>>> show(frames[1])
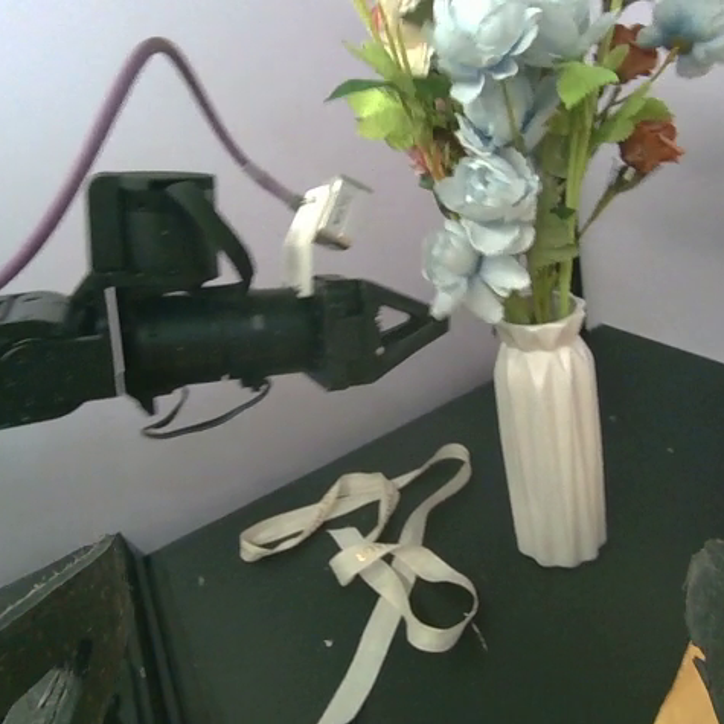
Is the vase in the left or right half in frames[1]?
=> right
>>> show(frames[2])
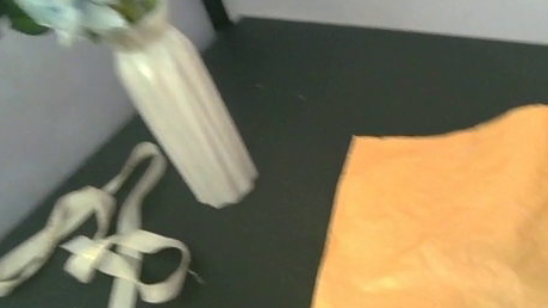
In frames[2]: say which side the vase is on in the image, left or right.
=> left
